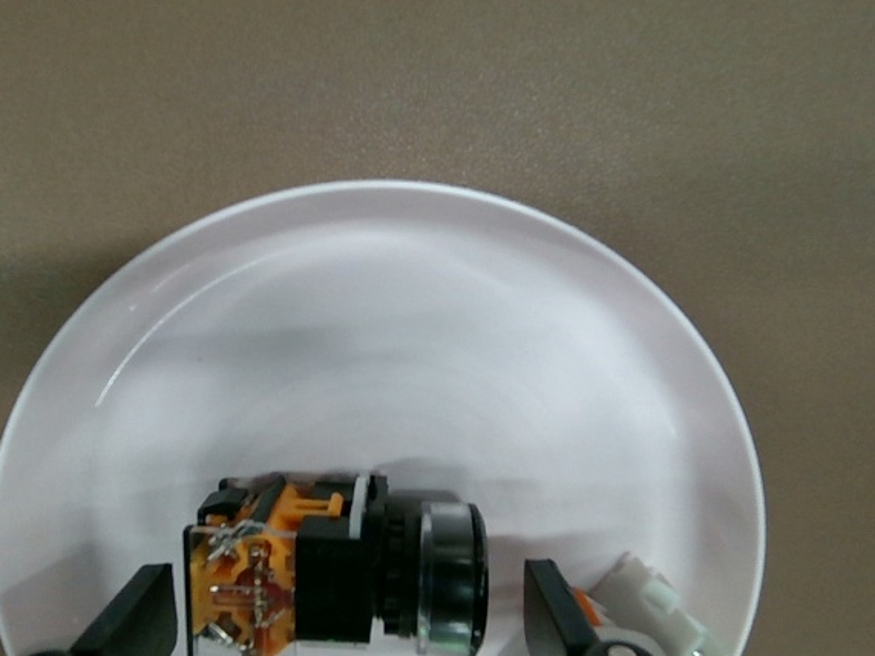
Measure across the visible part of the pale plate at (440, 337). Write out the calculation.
Physical size ≈ 17.1 cm
Edges: (0, 451), (753, 451)
Size in the image = 753 − 0 = 753 px
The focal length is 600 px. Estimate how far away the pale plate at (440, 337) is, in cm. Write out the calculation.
Distance from the camera = focal length × physical size ÷ size in the image = 600 × 17.1 ÷ 753 = 13.6 cm
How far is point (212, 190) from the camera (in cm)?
14.1
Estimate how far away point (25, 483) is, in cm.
14.0
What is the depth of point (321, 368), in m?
0.147
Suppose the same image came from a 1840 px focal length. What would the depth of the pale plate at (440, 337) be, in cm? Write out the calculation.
Distance from the camera = focal length × physical size ÷ size in the image = 1840 × 17.1 ÷ 753 = 41.8 cm
